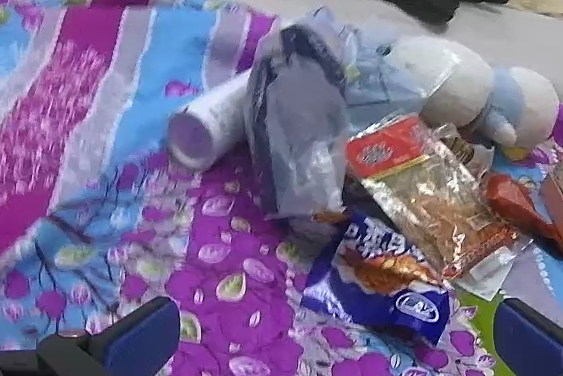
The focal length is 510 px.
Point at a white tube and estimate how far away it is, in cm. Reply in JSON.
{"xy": [205, 127], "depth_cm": 40.9}
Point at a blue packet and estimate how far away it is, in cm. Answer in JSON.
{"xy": [380, 286], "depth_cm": 34.8}
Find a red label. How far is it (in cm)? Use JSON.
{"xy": [386, 147], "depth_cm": 47.5}
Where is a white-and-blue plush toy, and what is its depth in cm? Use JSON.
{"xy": [474, 94], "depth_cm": 55.7}
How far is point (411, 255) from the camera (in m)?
0.351
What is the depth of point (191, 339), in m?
0.279
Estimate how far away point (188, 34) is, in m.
0.555
